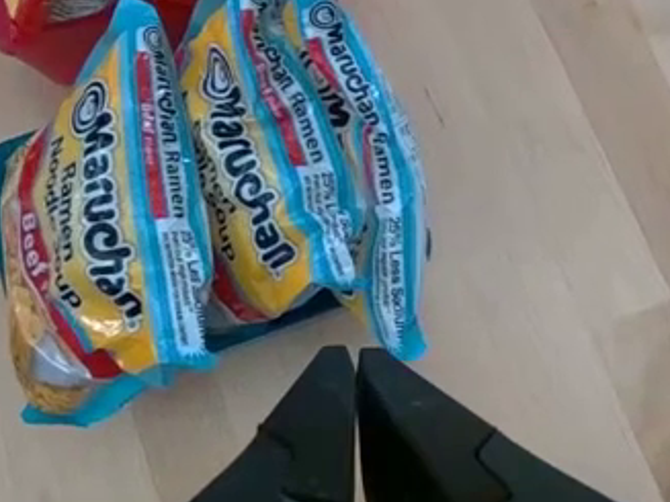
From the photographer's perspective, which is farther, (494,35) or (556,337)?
(494,35)

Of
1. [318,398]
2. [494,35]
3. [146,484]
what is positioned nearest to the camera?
[318,398]

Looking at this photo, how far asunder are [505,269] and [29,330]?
0.231 meters

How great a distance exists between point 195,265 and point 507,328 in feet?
0.600

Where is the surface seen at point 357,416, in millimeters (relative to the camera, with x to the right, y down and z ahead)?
(3, 24, 95)

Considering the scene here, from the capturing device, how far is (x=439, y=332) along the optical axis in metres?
0.345

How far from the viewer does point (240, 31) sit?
0.777ft

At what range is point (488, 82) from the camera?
37.3 cm

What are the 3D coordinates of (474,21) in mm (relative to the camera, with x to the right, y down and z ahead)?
(78, -129, 381)

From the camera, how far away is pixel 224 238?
0.243m

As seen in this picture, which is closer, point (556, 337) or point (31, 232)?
point (31, 232)

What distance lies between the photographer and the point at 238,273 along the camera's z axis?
0.245 meters

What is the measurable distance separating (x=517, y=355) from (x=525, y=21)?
0.610 feet

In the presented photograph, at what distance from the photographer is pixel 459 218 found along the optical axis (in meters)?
0.358

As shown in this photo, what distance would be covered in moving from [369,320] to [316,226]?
42mm

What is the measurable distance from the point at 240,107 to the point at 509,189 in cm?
17.6

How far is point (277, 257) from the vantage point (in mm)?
235

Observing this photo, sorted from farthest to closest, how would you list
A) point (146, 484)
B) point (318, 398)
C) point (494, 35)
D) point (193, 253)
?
point (494, 35)
point (146, 484)
point (193, 253)
point (318, 398)

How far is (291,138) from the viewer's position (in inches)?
9.37

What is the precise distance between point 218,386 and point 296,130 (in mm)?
161

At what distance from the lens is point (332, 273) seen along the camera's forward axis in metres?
0.226

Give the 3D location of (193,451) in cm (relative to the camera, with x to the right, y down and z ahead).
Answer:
(-7.3, 10.3, 33.5)
